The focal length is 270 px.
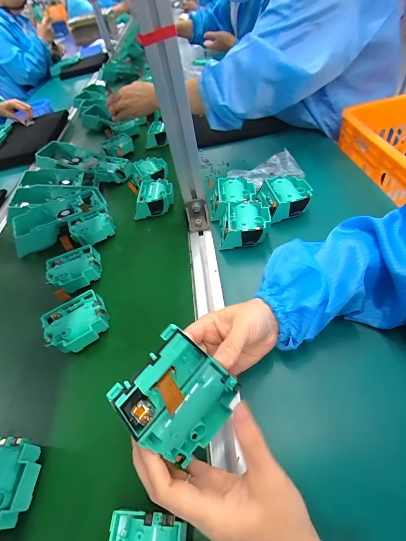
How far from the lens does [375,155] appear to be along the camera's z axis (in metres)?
0.470

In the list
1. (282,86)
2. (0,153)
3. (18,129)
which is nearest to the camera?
(282,86)

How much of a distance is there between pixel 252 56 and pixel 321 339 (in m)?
0.496

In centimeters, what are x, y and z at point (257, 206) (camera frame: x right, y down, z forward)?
(8.7, -10.2, 43.4)

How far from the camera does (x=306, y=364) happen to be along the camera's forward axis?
1.012 feet

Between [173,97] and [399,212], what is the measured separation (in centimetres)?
32.0

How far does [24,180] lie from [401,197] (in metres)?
0.784

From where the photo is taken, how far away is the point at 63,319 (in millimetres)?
353

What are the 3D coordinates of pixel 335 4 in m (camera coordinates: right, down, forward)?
(0.222, -0.447, 0.455)

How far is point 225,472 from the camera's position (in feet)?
0.734

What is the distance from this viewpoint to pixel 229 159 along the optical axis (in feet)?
2.004

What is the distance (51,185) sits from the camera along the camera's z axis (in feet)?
1.971

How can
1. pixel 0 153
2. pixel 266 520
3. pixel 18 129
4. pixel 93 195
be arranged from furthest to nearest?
1. pixel 18 129
2. pixel 0 153
3. pixel 93 195
4. pixel 266 520

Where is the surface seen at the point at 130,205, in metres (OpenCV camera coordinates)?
(-0.153, -0.138, 0.574)

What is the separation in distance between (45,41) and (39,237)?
1905 mm

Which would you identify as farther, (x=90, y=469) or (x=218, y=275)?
(x=218, y=275)

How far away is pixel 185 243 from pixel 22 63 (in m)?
1.848

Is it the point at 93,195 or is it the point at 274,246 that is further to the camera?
the point at 93,195

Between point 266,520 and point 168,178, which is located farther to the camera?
point 168,178

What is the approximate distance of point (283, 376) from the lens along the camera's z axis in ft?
1.008

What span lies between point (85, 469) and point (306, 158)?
637 millimetres

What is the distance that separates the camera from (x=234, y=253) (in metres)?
0.425

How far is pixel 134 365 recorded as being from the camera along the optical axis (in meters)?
0.327
